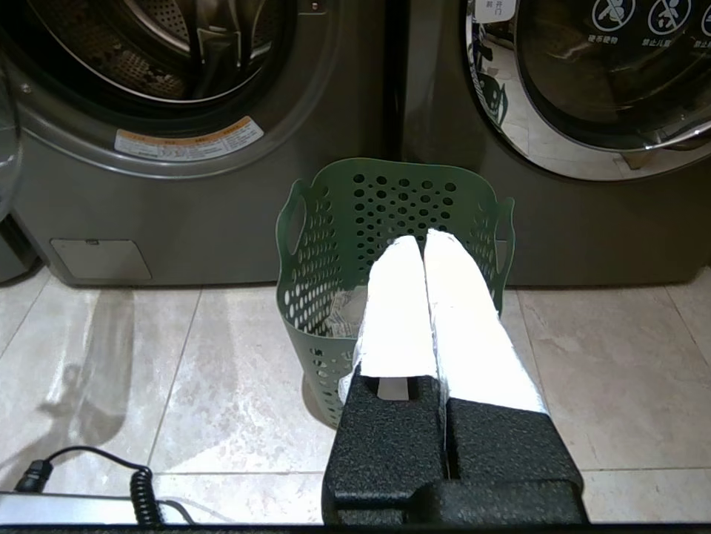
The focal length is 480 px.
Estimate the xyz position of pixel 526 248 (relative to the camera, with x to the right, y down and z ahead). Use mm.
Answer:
(347, -39, 960)

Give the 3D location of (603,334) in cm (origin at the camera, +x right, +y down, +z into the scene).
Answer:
(51.8, 14.0, 97.3)

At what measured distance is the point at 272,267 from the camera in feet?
3.346

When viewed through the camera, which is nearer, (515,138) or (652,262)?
(515,138)

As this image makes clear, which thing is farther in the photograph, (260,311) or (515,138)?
(260,311)

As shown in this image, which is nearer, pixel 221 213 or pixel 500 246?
pixel 500 246

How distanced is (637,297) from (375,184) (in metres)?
0.652

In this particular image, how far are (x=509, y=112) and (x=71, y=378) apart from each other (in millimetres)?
907

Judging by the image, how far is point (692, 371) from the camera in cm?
91.1

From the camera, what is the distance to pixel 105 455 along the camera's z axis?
818 millimetres

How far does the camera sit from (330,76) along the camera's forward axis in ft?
2.447

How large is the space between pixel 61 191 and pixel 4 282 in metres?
0.365

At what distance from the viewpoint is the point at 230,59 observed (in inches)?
47.70

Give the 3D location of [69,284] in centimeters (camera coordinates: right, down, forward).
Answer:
(-60.8, 3.6, 105.4)

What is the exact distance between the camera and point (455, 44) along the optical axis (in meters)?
0.682

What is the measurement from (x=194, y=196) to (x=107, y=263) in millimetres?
272

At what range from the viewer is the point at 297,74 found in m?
0.762

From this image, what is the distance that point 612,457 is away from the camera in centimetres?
80.0

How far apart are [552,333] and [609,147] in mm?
397

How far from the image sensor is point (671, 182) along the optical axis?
83.5 cm

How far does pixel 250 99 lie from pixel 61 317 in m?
0.617
